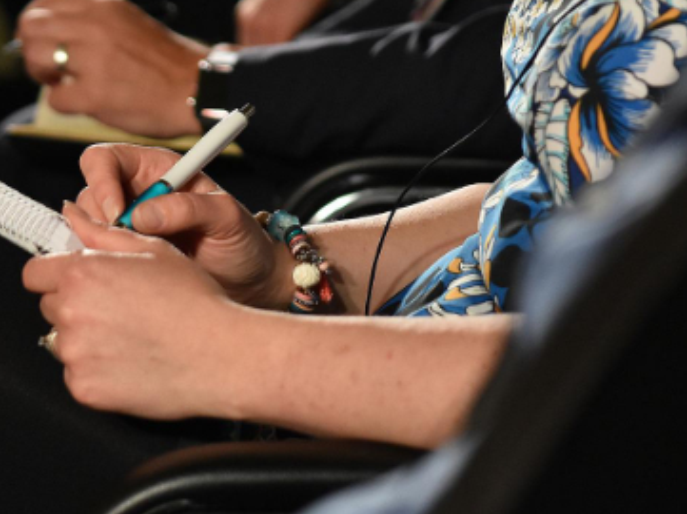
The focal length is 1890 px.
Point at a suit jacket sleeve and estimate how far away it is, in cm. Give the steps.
Position in the image: (373, 90)
Edges: (198, 101), (499, 82)
Size in the image = √((499 − 198)² + (101 − 82)²) = 302 px
Physical size ≈ 27.0 cm
Distance from the camera = focal length × physical size / size in the image = 1890 × 27.0 / 302 = 169.0 cm
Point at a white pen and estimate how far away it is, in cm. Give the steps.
Position in the image: (195, 158)
Edges: (115, 223), (254, 107)
Size in the image = √((254 − 115)² + (223 − 107)²) = 181 px
Physical size ≈ 12.9 cm
Distance from the camera = focal length × physical size / size in the image = 1890 × 12.9 / 181 = 134.7 cm
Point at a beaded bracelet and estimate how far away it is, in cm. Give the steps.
Position in the image: (303, 261)
Edges: (276, 212), (318, 305)
Size in the image = √((318 − 276)² + (305 − 212)²) = 102 px
Physical size ≈ 7.5 cm
Distance from the camera = focal length × physical size / size in the image = 1890 × 7.5 / 102 = 139.0 cm
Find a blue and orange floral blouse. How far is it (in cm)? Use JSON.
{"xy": [602, 48], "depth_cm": 122.8}
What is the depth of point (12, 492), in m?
1.25
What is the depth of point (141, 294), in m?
1.15
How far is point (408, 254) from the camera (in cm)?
147.2
